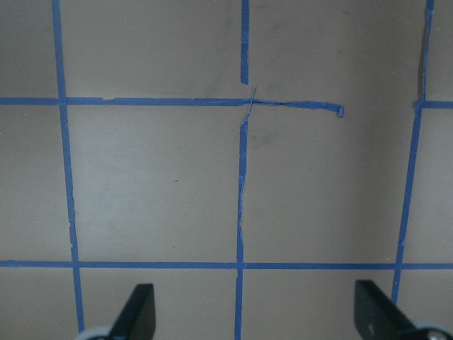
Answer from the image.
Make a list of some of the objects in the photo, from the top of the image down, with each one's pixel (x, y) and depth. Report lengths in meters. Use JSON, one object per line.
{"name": "blue tape strip", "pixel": [429, 18], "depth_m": 0.423}
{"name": "blue tape strip", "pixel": [244, 51], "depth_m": 0.430}
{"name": "blue tape strip", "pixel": [4, 100], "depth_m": 0.442}
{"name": "blue tape strip", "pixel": [338, 108], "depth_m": 0.446}
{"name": "blue tape strip", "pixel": [243, 127], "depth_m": 0.451}
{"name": "blue tape strip", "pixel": [66, 145], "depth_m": 0.454}
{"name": "blue tape strip", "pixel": [9, 263], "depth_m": 0.490}
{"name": "blue tape strip", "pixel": [248, 265], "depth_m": 0.493}
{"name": "blue tape strip", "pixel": [427, 266], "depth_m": 0.495}

